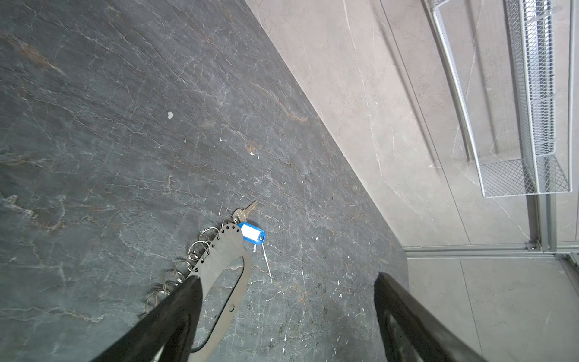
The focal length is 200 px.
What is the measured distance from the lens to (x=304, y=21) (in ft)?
1.49

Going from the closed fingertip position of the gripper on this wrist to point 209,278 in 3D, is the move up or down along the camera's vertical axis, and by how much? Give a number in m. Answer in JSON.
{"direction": "down", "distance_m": 0.069}

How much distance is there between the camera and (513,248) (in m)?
0.71

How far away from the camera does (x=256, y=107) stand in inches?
15.20

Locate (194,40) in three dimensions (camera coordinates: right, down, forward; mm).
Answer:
(-148, -191, 317)

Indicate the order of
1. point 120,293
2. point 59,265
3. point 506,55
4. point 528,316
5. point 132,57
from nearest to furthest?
point 59,265 < point 120,293 < point 132,57 < point 506,55 < point 528,316

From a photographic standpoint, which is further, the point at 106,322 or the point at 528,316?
the point at 528,316

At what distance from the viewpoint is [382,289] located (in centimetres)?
8.7

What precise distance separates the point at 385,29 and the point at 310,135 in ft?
0.85

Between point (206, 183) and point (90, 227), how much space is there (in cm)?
11.8

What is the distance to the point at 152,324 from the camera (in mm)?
67

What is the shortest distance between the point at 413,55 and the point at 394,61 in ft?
0.12

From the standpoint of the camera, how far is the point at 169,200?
0.23m

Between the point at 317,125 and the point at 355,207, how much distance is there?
258mm

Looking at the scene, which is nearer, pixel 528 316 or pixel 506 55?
pixel 506 55

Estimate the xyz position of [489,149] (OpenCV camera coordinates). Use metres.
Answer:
(0.524, -0.052, 0.527)

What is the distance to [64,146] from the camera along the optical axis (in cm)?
18.1

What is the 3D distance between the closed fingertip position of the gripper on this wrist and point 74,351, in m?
0.20

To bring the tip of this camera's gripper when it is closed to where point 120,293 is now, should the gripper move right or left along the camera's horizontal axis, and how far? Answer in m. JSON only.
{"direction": "left", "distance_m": 0.154}

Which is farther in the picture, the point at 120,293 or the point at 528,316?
the point at 528,316

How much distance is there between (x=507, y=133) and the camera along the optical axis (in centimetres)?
49.0

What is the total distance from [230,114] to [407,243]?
3.038ft

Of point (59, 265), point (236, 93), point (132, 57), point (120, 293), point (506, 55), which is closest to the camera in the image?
point (59, 265)

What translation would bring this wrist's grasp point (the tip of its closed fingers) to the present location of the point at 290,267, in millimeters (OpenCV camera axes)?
(2, 104, 256)

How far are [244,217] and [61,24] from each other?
0.899ft

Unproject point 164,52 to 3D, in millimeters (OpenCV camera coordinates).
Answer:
(-169, -150, 273)

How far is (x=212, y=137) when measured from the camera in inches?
11.74
